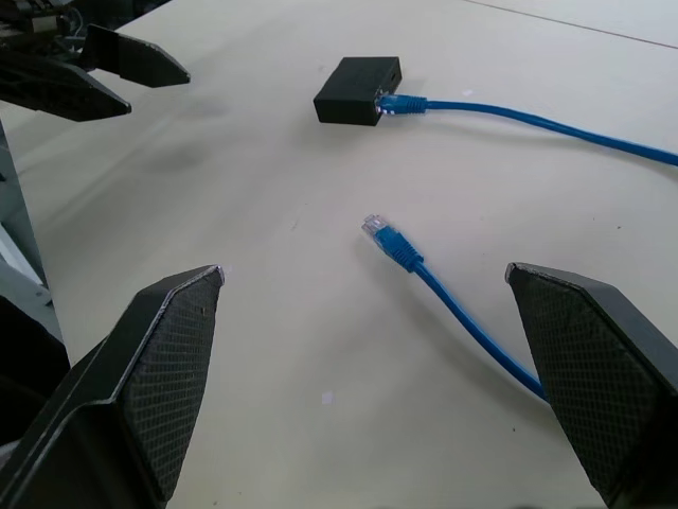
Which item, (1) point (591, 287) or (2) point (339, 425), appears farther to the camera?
(2) point (339, 425)

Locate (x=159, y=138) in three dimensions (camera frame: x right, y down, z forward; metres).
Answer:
(-0.138, -0.092, 0.330)

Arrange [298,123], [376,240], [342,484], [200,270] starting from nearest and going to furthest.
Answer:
[200,270]
[342,484]
[376,240]
[298,123]

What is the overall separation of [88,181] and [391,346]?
10.86 inches

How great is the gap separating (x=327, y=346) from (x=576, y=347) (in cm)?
11.6

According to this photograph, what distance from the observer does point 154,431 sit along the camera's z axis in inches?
2.49

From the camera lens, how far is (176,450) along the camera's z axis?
6.9 centimetres

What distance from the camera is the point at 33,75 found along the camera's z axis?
0.731 ft

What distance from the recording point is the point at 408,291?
184mm

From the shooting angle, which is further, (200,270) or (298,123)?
(298,123)

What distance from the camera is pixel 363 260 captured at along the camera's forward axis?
0.201m

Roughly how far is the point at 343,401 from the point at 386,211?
10.1 cm

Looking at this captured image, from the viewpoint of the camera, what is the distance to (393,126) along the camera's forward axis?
0.855ft

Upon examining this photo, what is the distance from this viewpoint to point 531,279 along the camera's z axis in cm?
9.0

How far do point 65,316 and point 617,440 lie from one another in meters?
0.262

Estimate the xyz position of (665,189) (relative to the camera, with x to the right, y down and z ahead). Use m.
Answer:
(0.150, -0.029, 0.186)

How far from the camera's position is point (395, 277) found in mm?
190

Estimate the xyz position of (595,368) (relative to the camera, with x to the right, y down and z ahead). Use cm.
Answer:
(4.4, 1.9, 6.9)

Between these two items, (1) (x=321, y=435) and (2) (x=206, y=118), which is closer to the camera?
(1) (x=321, y=435)

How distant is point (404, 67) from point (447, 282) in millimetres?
192

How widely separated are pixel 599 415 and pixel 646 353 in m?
0.014

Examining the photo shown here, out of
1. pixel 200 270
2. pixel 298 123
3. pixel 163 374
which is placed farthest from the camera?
pixel 298 123

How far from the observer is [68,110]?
24.7 cm
